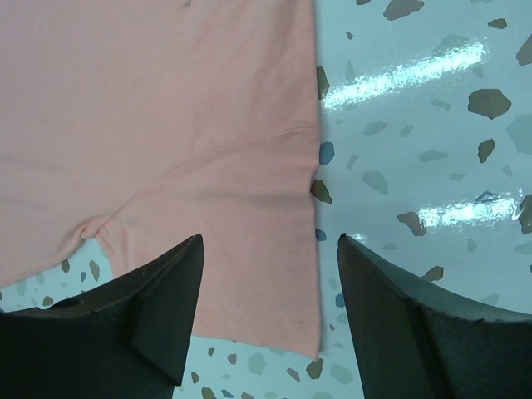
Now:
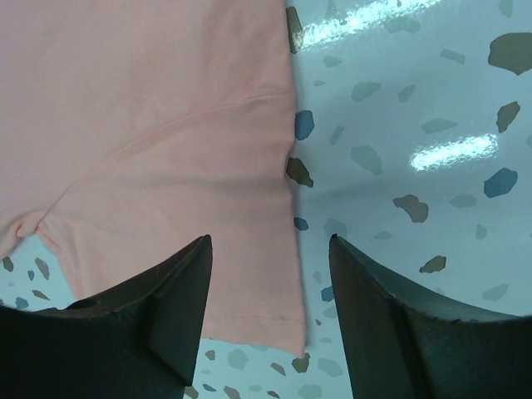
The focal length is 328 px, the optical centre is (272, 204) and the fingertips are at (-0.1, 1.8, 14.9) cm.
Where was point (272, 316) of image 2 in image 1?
[292, 319]
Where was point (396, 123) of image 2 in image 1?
[399, 153]
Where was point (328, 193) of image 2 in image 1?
[344, 209]
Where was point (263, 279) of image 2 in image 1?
[285, 284]
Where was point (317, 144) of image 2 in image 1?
[336, 168]
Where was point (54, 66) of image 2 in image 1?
[137, 104]
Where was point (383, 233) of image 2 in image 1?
[389, 245]
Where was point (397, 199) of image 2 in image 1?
[401, 215]
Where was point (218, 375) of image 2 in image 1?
[237, 380]
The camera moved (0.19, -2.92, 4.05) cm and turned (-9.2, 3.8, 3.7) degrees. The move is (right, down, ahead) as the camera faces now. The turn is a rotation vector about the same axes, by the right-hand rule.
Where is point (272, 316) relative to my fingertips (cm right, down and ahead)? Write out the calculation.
Match in image 1: (292, 319)
Lens distortion: small
With the camera's turn undone = (292, 319) rotated by (9.2, -3.8, -3.7) degrees = (275, 262)
Shift in y = 262 − 316 = -54 px
Pixels from centre = 262 − 204 = 58 px
Depth = (focal length × move down − pixels from centre × move ahead) / shift = (328 × (-2.92) − 58 × 4.05) / (-54) = (-957.76 − 234.9) / (-54) = -1192.66 / (-54) = 22.1 cm
Right of the camera = (x − centre x) × depth / focal length = (272 − 272) × 22.1 / 328 = 0.0 cm
Down from the camera = (y − centre y) × depth / focal length = (316 − 204) × 22.1 / 328 = 7.5 cm
From the fingertips = (right, down, depth) − fingertips = (0.0, 7.5, 22.1) − (-0.1, 1.8, 14.9) = (0.1, 5.7, 7.2) cm
Between the fingers? no
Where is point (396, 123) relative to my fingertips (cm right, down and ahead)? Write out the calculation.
Match in image 1: (399, 153)
Lens distortion: small
With the camera's turn undone = (399, 153) rotated by (9.2, -3.8, -3.7) degrees = (374, 91)
Shift in y = 91 − 123 = -32 px
Pixels from centre = 91 − 204 = -113 px
Depth = (focal length × move down − pixels from centre × move ahead) / shift = (328 × (-2.92) − (-113) × 4.05) / (-32) = (-957.76 − (-457.65)) / (-32) = -500.11 / (-32) = 15.6 cm
Right of the camera = (x − centre x) × depth / focal length = (396 − 272) × 15.6 / 328 = 5.9 cm
Down from the camera = (y − centre y) × depth / focal length = (123 − 204) × 15.6 / 328 = -3.9 cm
From the fingertips = (right, down, depth) − fingertips = (5.9, -3.9, 15.6) − (-0.1, 1.8, 14.9) = (6.0, -5.7, 0.7) cm
Between the fingers? no
